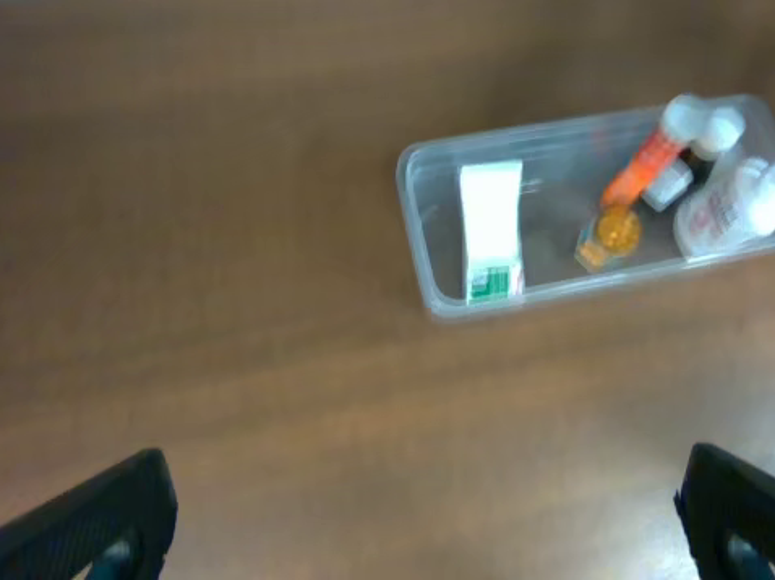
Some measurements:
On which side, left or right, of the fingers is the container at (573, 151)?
right

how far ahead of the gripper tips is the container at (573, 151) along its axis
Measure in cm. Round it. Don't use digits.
forty centimetres

